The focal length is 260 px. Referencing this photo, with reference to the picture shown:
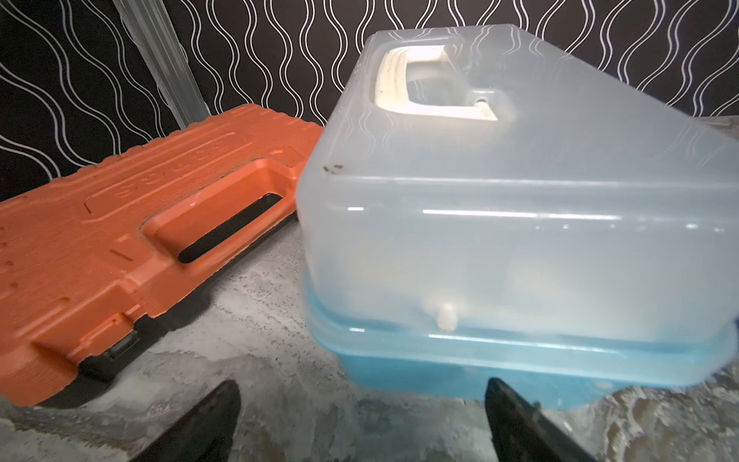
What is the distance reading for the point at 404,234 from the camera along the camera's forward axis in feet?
0.283

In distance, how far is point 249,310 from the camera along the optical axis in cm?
19.5

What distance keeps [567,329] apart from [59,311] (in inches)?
9.41

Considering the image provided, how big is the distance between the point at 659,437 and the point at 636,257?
0.422 ft

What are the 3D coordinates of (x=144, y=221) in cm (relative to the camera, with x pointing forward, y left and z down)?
(17.7, 15.1, 0.2)

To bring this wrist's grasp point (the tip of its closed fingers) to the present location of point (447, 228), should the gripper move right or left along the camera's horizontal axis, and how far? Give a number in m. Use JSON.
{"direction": "right", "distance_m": 0.026}

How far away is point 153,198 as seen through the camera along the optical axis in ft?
0.643

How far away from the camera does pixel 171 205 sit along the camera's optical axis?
0.186 meters

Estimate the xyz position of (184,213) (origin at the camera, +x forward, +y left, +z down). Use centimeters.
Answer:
(18.4, 12.8, -0.4)

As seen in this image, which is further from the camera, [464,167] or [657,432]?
[657,432]

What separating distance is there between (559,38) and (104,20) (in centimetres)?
58.5

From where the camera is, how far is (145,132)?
373 millimetres

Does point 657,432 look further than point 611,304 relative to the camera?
Yes

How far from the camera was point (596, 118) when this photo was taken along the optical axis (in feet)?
0.348

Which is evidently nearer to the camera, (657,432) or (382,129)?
(382,129)

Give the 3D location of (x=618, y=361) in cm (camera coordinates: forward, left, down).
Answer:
(9.6, -9.4, 4.9)

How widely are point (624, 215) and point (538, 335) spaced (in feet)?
0.171

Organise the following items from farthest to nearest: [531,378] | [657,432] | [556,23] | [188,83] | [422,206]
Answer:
[188,83], [556,23], [657,432], [531,378], [422,206]

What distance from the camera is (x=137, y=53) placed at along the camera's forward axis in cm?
36.3

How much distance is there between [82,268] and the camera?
0.153 metres

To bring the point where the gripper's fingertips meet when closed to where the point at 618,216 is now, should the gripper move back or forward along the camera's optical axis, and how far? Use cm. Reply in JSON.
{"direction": "back", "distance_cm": 2.1}

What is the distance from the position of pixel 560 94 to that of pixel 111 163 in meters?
0.342

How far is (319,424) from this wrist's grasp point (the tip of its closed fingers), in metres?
0.080

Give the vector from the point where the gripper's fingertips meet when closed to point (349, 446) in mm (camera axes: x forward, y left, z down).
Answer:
(42, 8, 63)

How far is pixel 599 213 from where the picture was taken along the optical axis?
2.90 inches

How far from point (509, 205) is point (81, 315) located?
211 millimetres

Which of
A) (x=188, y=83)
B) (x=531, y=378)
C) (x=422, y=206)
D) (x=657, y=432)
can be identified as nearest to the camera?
(x=422, y=206)
